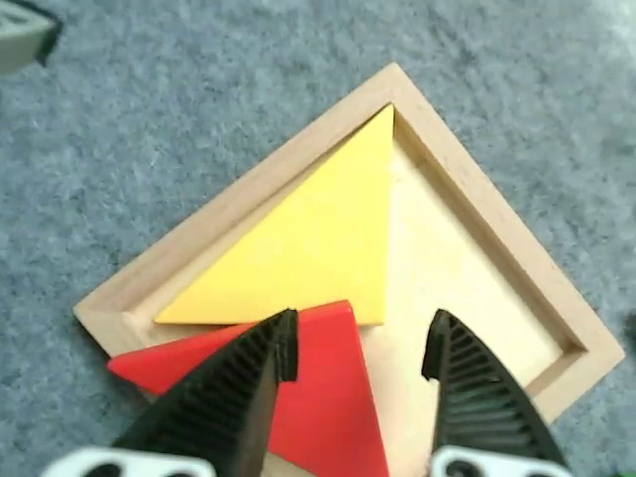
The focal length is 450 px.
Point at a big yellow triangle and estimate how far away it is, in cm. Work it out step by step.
Location: (319, 247)
Edge pixels: (271, 211), (375, 324)
Span in the image = sqrt((375 - 271)^2 + (324 - 211)^2) = 154 px
Physical span ≈ 4.7 cm
Depth = focal length * physical span / span in the image = 450 * 4.7 / 154 = 13.7 cm
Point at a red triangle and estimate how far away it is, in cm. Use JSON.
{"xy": [327, 406], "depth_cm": 13.2}
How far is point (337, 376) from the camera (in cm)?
13.1
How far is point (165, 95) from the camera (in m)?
0.141
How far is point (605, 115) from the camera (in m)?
0.155
